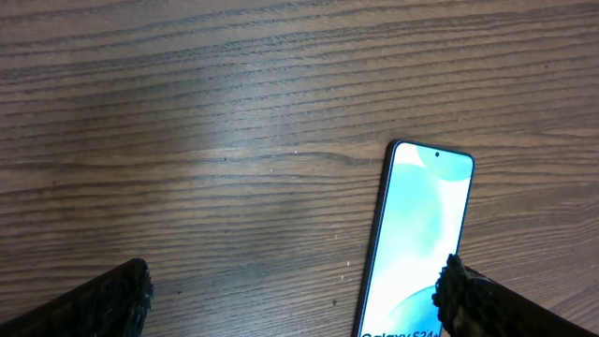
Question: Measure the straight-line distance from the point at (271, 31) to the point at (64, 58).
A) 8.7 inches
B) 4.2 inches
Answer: B) 4.2 inches

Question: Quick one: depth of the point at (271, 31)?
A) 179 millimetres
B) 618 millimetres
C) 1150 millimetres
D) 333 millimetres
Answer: A) 179 millimetres

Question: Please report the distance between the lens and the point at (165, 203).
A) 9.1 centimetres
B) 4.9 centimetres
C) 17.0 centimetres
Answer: C) 17.0 centimetres

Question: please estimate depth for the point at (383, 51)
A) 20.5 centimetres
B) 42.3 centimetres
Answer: A) 20.5 centimetres

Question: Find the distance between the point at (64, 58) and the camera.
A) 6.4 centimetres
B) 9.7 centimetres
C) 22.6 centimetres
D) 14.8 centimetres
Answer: D) 14.8 centimetres

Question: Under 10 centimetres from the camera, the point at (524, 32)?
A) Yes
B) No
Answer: B) No

